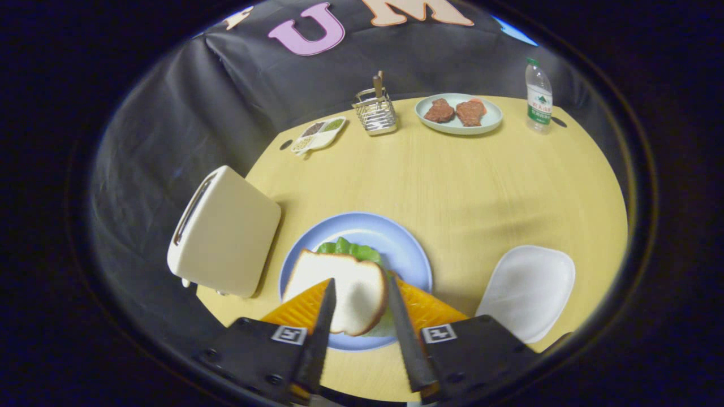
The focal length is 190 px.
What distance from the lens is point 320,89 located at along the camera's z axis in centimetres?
58.7

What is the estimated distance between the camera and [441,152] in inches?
11.61

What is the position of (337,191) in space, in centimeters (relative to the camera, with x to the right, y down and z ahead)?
(-5.1, -3.8, 32.6)

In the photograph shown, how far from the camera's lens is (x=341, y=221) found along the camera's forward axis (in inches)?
9.99

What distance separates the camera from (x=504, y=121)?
277 millimetres

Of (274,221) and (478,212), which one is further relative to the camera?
(274,221)

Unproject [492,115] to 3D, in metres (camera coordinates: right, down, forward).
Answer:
(0.280, -0.244, 0.286)

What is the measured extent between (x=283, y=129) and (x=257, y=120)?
0.531ft

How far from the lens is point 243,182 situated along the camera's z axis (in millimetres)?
259

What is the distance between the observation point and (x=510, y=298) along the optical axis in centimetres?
13.2

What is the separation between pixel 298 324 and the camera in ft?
0.25

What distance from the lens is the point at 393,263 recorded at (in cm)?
20.8

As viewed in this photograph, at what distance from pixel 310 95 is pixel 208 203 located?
2.284 feet

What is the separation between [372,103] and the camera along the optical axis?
31.2 cm

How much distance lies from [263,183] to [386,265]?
432 millimetres

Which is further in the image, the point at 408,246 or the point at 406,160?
the point at 406,160

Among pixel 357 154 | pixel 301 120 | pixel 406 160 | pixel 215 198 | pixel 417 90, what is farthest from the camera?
pixel 301 120

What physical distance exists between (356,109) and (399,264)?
13.57 inches

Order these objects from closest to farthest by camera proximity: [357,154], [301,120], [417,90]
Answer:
[357,154] < [417,90] < [301,120]

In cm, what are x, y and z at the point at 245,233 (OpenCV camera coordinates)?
(-19.7, 4.2, 25.3)

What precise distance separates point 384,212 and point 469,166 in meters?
0.16

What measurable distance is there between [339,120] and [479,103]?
0.39 meters
